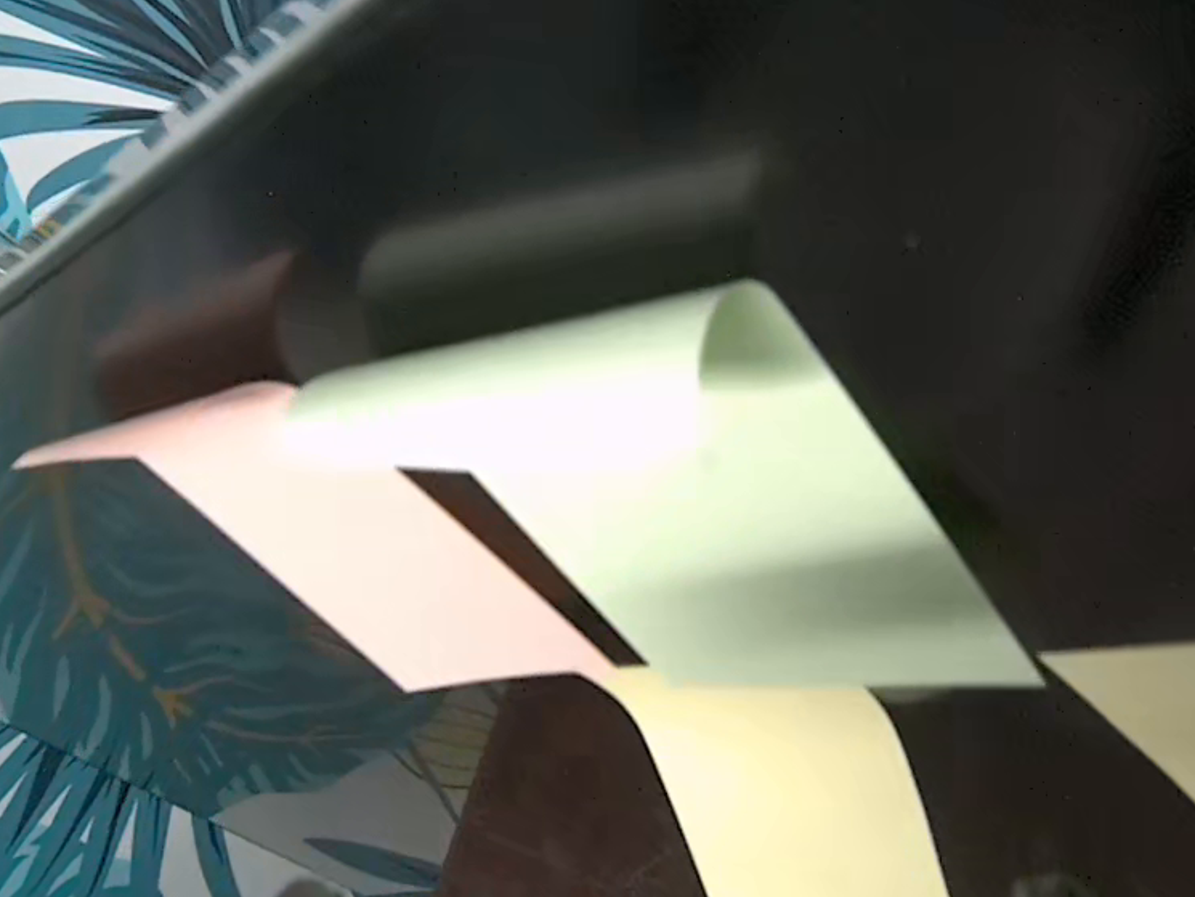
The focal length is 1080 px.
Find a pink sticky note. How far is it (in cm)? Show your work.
Position in the image: (348, 536)
Edge pixels: (138, 417), (583, 673)
Span in pixels = √((583 − 138)² + (673 − 417)²) = 513 px
Real span ≈ 7.4 cm
Distance = focal length × real span ÷ span in pixels = 1080 × 7.4 ÷ 513 = 15.6 cm
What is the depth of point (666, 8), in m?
0.070
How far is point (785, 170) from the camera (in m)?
0.078
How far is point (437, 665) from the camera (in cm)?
18.1
